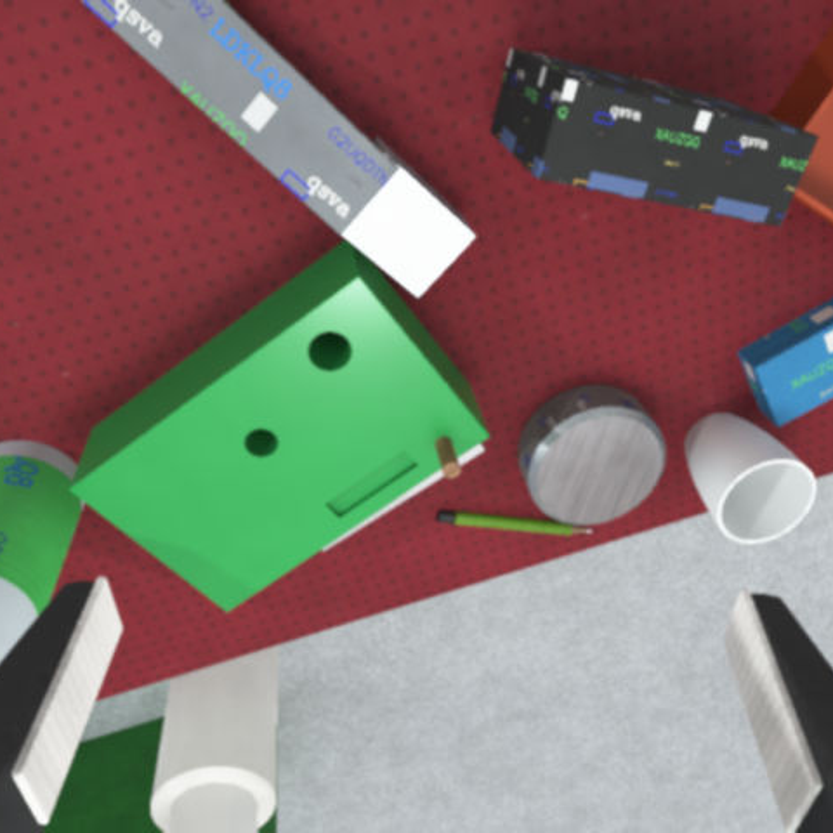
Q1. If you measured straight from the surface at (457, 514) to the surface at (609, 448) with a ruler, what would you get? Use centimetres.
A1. approx. 11 centimetres

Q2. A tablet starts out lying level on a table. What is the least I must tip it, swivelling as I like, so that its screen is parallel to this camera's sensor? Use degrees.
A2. approx. 32 degrees

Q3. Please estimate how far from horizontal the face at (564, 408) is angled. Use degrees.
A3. approx. 89 degrees

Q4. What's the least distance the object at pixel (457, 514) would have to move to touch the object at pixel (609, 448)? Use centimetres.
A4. approx. 2 centimetres

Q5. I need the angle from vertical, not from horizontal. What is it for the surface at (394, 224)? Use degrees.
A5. approx. 90 degrees

